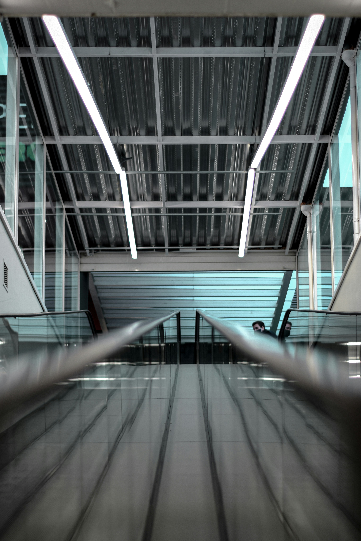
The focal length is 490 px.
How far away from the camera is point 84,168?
39.3ft

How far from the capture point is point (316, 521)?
93 centimetres

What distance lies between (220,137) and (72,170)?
3.79 meters

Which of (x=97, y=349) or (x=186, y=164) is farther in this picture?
(x=186, y=164)

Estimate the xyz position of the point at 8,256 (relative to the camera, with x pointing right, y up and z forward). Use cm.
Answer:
(-304, 25, 874)

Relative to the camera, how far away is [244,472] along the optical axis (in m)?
1.74

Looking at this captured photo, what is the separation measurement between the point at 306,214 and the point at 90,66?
21.2ft

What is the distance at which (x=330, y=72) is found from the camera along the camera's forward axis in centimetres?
976

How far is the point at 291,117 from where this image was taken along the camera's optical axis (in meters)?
10.7

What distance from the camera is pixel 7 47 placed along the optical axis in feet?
28.9

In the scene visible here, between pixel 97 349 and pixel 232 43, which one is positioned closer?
pixel 97 349

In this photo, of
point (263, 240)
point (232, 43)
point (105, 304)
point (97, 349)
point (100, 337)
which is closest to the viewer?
point (97, 349)

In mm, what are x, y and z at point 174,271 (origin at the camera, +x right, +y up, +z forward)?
(-199, -38, 15145)

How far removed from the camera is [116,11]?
4101 mm

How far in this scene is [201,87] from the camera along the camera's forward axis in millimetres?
9898

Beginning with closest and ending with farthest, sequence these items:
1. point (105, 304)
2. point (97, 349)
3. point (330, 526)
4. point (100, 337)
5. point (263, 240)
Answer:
point (330, 526)
point (97, 349)
point (100, 337)
point (263, 240)
point (105, 304)

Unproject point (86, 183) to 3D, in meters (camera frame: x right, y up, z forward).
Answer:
(-2.37, 2.21, 12.45)

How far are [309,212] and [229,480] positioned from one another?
11373 millimetres

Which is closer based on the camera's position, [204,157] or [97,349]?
[97,349]

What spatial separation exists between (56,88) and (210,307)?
9417 millimetres

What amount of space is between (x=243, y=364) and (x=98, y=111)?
6.68 m

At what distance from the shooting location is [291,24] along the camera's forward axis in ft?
28.5

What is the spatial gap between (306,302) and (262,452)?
12632 millimetres
